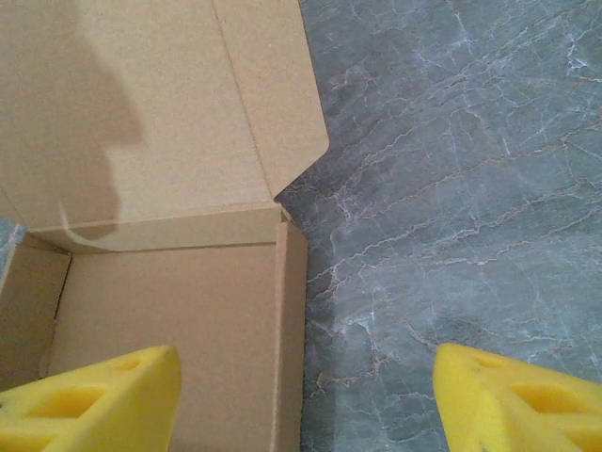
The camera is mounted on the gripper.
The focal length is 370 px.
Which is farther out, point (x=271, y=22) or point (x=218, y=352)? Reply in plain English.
Of point (x=271, y=22) and point (x=218, y=352), the one farther from the camera is point (x=218, y=352).
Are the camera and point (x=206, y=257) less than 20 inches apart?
yes
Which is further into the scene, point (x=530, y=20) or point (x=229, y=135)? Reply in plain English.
Of point (x=530, y=20) and point (x=229, y=135), the more distant from the viewpoint is point (x=530, y=20).
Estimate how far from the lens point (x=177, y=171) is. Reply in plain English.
Judging by eye, point (x=177, y=171) is 7.7 inches from the camera.
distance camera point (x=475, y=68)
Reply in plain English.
From where the picture was taken, point (x=475, y=68) is about 8.3 inches away.
